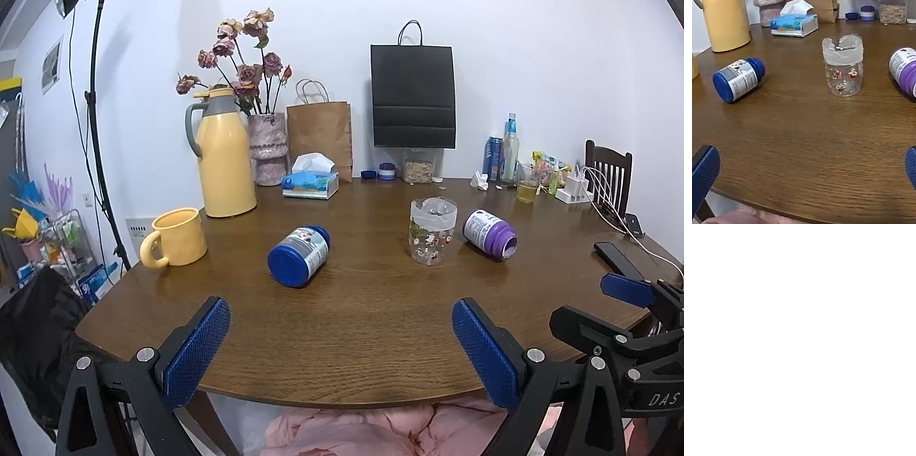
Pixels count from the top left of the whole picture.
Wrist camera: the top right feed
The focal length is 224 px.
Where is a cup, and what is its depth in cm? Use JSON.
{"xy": [842, 67], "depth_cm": 34.9}
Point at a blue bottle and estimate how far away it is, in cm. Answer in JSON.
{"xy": [738, 79], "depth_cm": 39.4}
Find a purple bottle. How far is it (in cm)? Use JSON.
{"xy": [912, 75], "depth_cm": 32.2}
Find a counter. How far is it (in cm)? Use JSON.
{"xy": [852, 146], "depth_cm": 27.8}
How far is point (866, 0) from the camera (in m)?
0.83
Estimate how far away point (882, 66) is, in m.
0.47
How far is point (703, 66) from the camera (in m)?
0.61
